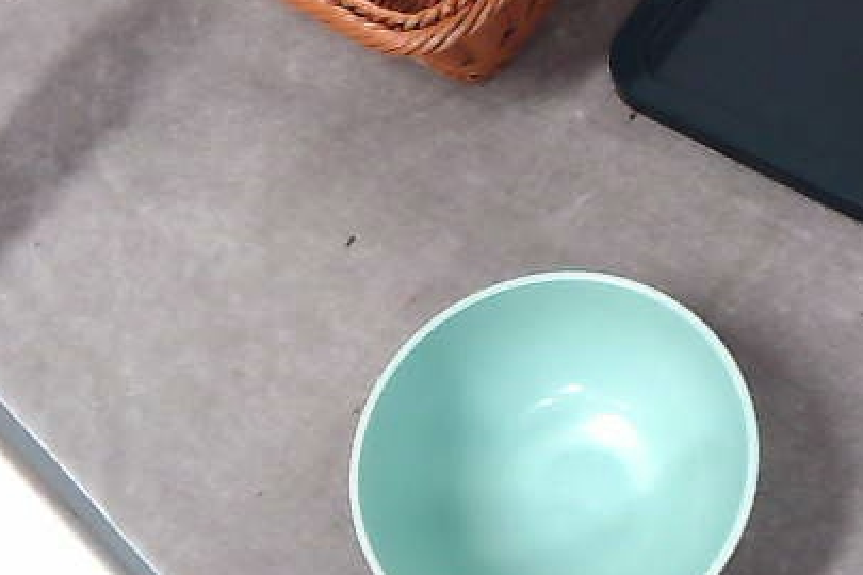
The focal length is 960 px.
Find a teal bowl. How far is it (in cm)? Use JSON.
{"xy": [557, 446], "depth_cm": 32.7}
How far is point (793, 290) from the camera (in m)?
0.324
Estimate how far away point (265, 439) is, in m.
0.379
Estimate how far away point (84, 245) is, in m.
0.452
